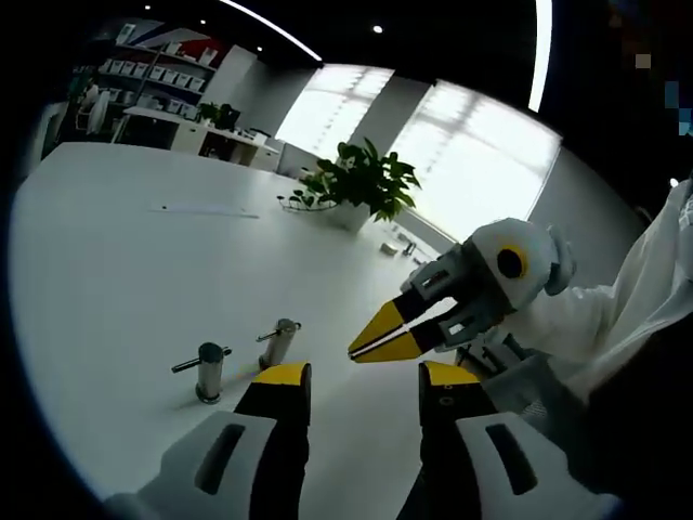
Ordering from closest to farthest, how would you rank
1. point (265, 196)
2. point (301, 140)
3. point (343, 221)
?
point (265, 196) < point (343, 221) < point (301, 140)

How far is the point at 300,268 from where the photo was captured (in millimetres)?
440

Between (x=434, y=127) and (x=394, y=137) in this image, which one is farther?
(x=394, y=137)

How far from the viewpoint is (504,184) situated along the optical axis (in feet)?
6.584

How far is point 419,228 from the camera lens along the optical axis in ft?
7.976

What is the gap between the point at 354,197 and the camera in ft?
2.583

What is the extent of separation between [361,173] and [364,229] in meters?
0.308

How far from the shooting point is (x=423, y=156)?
7.838 feet

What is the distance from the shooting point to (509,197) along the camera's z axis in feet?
6.544

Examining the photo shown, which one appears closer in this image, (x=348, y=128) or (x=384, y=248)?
(x=384, y=248)

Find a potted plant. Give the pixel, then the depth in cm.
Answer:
(363, 179), 81.6 cm

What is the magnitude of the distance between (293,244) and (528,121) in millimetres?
2872

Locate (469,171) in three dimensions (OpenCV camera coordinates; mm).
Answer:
(1170, -1017, 2173)

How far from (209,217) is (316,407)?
1.375 ft

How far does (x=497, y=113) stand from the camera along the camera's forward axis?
1.903m

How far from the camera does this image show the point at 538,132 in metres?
1.686

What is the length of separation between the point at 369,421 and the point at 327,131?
3.672 metres

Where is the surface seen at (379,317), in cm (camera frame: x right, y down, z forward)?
(1.3, 3.9, 16.6)
